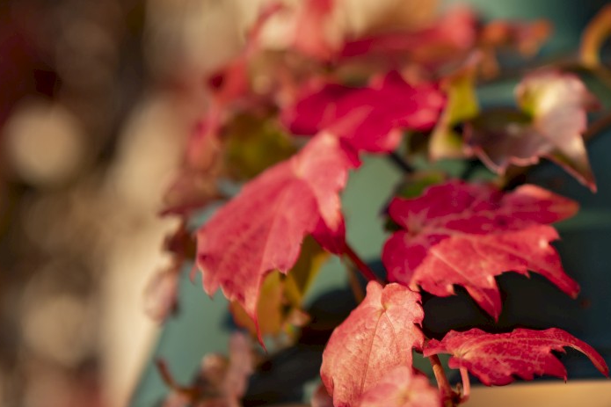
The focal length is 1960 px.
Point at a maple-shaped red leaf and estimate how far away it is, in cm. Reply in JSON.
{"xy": [476, 240], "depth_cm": 63.0}
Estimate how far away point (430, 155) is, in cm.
67.6
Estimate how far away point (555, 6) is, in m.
0.789
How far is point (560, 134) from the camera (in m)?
0.656
